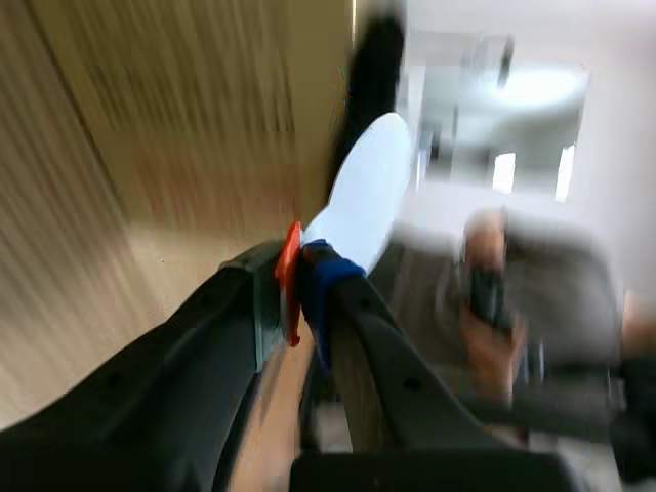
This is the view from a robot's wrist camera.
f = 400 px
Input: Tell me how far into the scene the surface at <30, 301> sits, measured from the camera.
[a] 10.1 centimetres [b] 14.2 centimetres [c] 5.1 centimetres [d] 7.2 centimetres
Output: b
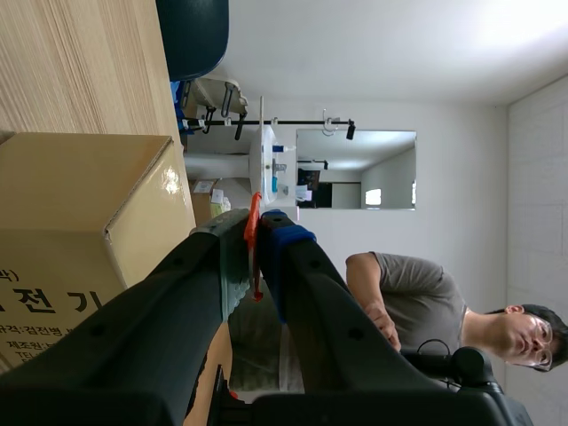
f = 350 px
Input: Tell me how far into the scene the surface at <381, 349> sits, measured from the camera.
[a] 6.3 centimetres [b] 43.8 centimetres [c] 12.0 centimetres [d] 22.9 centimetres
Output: a
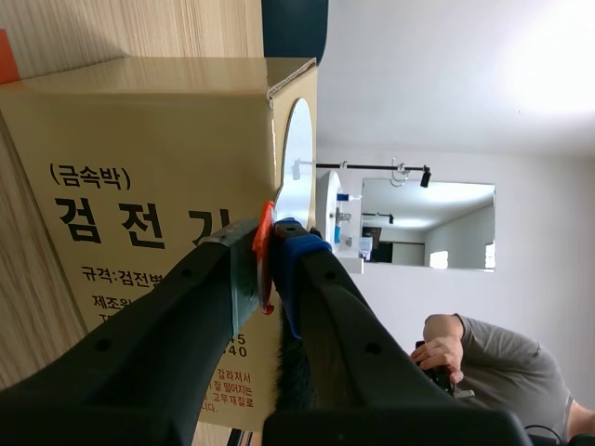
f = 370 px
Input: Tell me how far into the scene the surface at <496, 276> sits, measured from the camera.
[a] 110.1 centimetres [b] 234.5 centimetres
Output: b
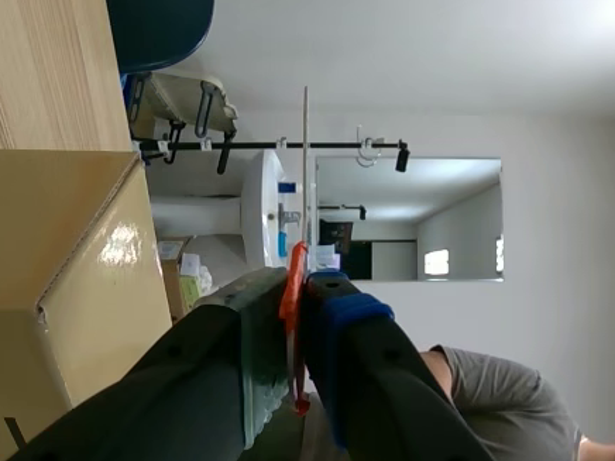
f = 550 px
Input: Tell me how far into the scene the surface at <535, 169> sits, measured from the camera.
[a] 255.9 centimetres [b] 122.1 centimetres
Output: a
